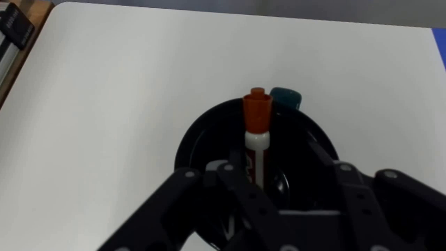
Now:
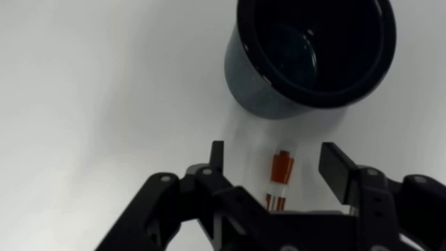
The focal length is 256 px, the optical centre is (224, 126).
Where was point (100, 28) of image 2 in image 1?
[82, 215]
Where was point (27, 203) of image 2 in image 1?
out of view
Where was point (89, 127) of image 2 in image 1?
out of view
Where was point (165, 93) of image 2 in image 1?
out of view
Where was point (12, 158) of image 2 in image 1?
out of view
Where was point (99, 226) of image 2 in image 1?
out of view
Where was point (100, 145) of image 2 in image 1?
out of view
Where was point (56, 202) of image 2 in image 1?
out of view
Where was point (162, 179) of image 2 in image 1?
on the gripper
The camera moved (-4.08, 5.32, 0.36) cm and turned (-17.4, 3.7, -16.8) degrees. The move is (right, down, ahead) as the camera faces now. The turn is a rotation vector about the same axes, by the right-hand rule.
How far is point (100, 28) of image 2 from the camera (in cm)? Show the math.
Match in image 1: (82, 215)
Lens distortion: small
Without the rotation = (82, 215) rotated by (17.4, -3.7, 16.8) degrees = (56, 90)
Parallax in y = 90 - 28 = 62 px
Pixels from centre = 90 - 126 = -36 px
Depth = (focal length * move down - pixels from centre * move ahead) / parallax = (256 * 5.32 - (-36) * 0.36) / 62 = (1361.92 - (-12.96)) / 62 = 1374.88 / 62 = 22.2 cm
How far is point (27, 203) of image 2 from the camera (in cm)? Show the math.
Match in image 1: out of view, so can't triangulate
Depth by eye ~ 19.9 cm
